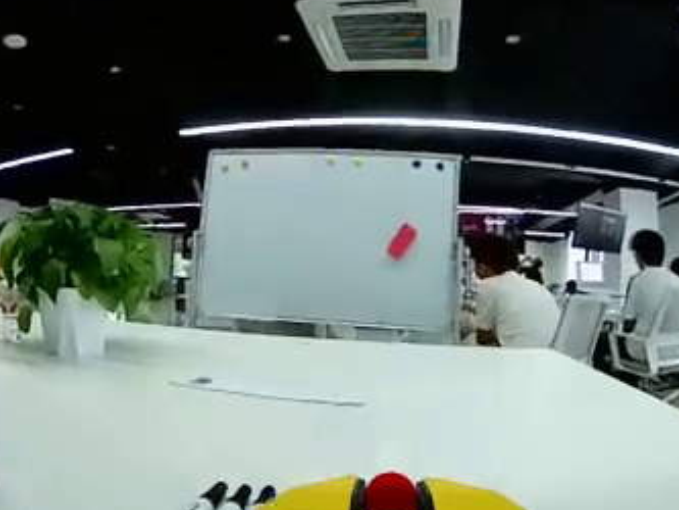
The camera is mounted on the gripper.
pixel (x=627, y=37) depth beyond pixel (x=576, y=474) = 1.9 metres
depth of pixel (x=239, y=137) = 4.6 metres
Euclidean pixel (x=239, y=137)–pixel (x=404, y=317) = 3.8 metres
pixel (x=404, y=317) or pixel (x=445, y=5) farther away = pixel (x=445, y=5)
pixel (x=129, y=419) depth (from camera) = 0.4 metres
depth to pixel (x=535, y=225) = 5.1 metres
